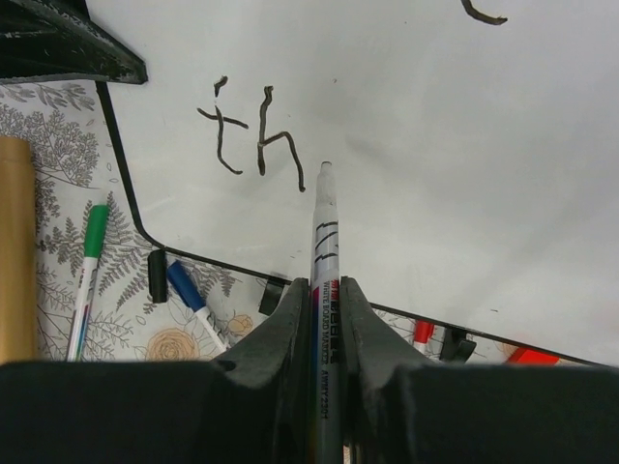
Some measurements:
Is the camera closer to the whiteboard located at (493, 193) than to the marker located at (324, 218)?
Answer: No.
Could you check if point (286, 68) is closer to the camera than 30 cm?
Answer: Yes.
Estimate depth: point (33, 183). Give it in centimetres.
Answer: 33.1 cm.
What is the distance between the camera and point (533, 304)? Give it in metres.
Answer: 0.279 m.
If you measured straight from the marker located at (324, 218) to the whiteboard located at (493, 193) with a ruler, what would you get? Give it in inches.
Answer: 4.3 in.
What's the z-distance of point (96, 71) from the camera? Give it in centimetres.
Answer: 19.5 cm.
